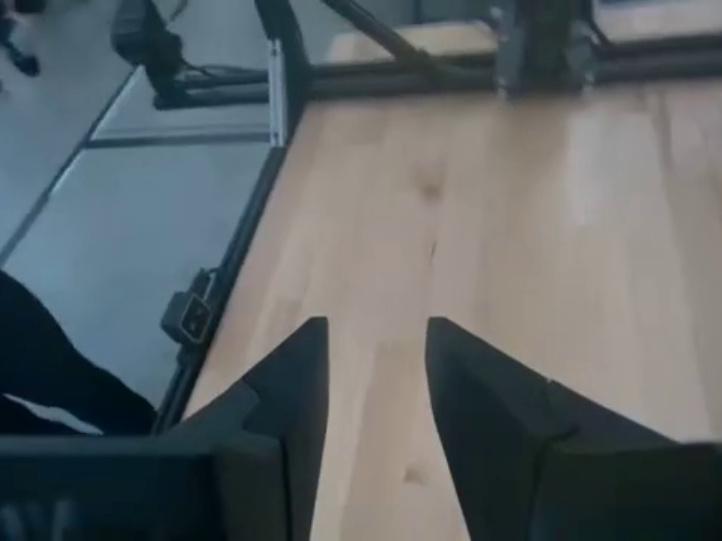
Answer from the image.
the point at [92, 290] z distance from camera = 179.4cm.
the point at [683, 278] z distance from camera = 49.3cm.
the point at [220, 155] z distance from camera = 215.2cm.
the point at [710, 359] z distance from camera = 44.3cm.
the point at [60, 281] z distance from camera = 185.3cm.
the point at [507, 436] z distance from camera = 6.8cm.
